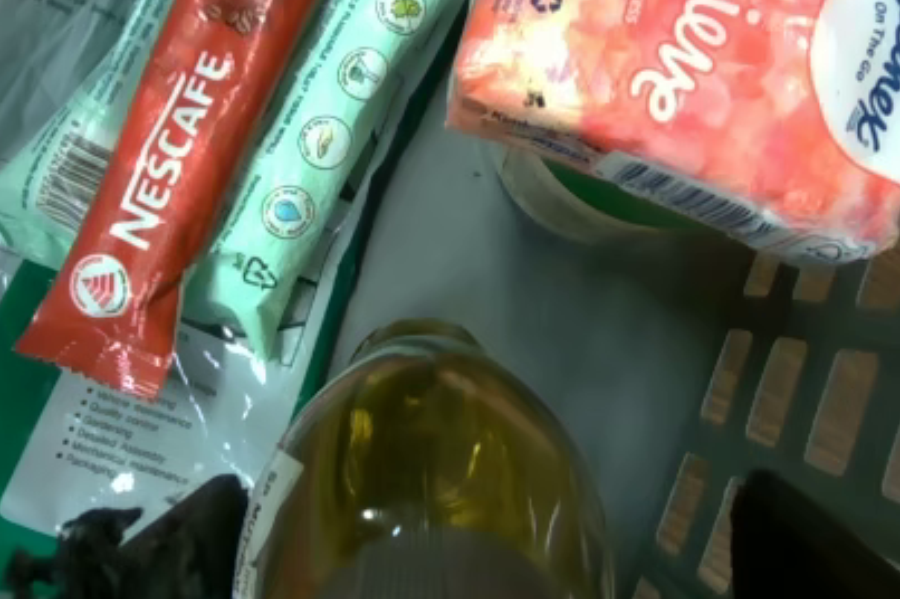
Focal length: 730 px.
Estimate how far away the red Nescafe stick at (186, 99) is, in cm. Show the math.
Actual size: about 2.6 cm
Edge pixels: (142, 81), (256, 127)
Apparent size = sqrt((256 - 142)^2 + (127 - 81)^2) = 123 px
Depth = focal length * actual size / apparent size = 730 * 2.6 / 123 = 15.4 cm
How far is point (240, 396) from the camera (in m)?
0.19
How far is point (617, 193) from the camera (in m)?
0.15
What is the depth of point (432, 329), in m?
0.21
